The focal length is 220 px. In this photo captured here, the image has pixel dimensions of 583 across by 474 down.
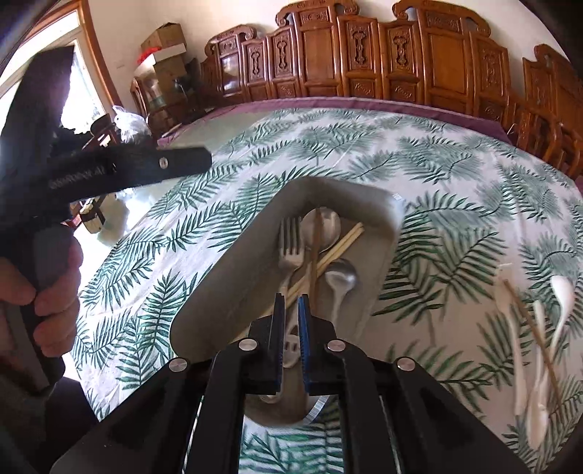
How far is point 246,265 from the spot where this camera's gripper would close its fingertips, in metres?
0.09

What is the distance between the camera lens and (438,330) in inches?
5.92

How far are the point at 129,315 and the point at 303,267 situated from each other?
0.23m

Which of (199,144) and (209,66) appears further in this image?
(209,66)

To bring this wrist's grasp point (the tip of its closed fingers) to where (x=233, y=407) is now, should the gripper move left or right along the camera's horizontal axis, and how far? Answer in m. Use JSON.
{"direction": "left", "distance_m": 0.018}

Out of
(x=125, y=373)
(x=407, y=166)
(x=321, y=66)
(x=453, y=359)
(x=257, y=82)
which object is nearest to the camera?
(x=453, y=359)

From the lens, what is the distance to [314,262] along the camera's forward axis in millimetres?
219

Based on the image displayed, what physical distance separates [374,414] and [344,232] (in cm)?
20.2

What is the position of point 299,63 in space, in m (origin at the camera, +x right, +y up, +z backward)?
(0.056, 1.084, -1.011)

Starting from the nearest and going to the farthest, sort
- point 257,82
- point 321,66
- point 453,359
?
point 453,359, point 321,66, point 257,82

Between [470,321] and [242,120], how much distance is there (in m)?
0.74

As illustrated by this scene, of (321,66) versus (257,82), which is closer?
(321,66)

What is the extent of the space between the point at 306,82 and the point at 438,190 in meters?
1.21

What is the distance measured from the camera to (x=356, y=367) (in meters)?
0.07

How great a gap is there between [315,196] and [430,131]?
1.205 ft

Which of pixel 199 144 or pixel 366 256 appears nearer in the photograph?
pixel 366 256

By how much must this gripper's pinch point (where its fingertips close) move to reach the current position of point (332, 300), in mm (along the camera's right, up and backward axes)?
(36, -11, -63)

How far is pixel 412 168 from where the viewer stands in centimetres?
29.6

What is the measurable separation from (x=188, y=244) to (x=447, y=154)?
1.503ft

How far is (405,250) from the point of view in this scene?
0.21 metres

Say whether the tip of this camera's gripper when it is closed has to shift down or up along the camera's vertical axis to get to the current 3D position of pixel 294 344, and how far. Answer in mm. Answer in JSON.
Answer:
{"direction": "down", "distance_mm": 42}

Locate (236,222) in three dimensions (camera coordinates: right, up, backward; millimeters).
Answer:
(-72, 31, -292)

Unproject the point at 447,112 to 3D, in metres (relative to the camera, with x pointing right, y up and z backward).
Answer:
(0.726, 0.615, -0.706)

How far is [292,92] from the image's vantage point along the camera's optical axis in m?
1.16

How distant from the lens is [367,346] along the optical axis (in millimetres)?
161

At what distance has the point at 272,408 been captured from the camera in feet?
0.47

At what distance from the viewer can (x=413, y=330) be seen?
0.519 feet
